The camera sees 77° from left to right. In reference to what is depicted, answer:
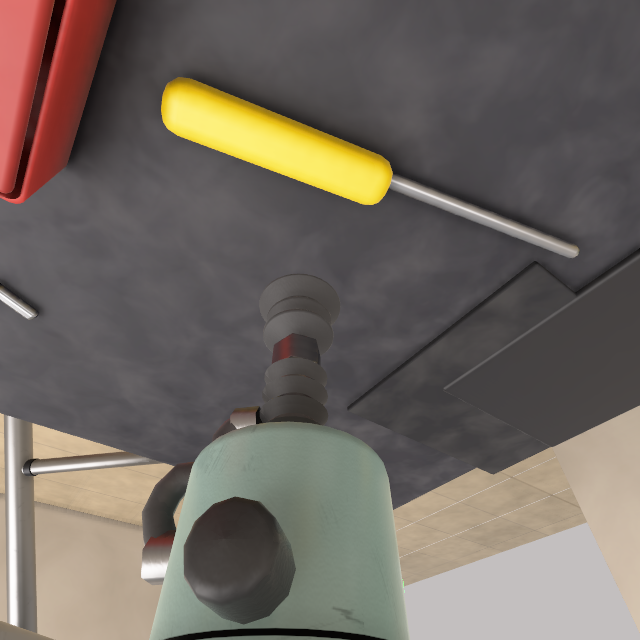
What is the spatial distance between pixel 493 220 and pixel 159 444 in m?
0.411

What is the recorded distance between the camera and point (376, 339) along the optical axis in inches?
13.67

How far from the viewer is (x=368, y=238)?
28.1 centimetres

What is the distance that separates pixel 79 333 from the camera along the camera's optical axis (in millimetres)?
342

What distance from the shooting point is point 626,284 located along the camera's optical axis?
29.8 centimetres

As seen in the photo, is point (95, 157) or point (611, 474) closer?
point (95, 157)

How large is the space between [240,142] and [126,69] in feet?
0.235

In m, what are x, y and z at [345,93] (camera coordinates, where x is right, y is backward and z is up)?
(0.014, -0.220, 0.123)

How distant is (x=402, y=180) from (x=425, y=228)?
0.044m

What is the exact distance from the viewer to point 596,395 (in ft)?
1.271

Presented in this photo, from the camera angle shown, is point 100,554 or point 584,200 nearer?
point 584,200

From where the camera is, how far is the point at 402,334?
1.126ft

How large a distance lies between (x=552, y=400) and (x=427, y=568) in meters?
3.210

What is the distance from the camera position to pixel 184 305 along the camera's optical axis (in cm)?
32.1

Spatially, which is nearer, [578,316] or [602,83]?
[602,83]

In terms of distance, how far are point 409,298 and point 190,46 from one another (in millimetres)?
214

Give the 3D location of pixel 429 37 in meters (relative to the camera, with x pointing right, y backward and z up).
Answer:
(0.055, -0.203, 0.142)

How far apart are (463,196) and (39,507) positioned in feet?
9.140

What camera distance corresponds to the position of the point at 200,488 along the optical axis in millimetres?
67

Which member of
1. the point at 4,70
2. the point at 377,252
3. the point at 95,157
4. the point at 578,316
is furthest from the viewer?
the point at 578,316

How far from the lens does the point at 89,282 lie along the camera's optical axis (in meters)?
0.306

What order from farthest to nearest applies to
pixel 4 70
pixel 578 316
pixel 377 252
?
pixel 578 316, pixel 377 252, pixel 4 70

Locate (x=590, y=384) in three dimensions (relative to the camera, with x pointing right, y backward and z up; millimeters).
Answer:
(252, -376, -60)
